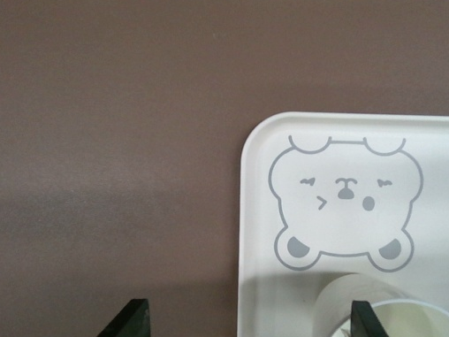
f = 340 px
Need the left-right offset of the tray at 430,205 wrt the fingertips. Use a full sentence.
Measured left/right from the fingertips, the tray at 430,205 sits 12 centimeters to the right.
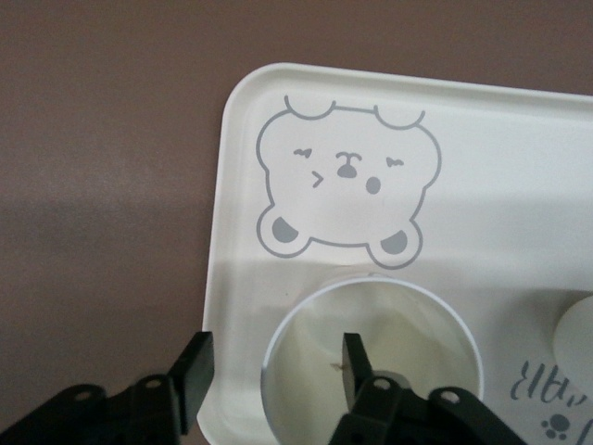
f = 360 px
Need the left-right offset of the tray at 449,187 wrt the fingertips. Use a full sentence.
Measured left/right from the fingertips, the tray at 449,187 sits 10 centimeters to the right.
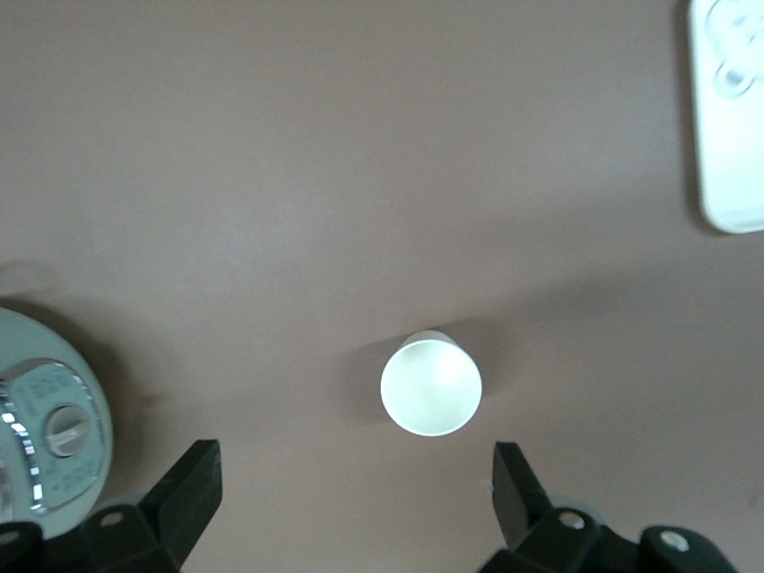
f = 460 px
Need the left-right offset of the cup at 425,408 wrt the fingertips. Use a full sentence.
Measured left/right from the fingertips, the cup at 425,408 sits 4 centimeters to the right.
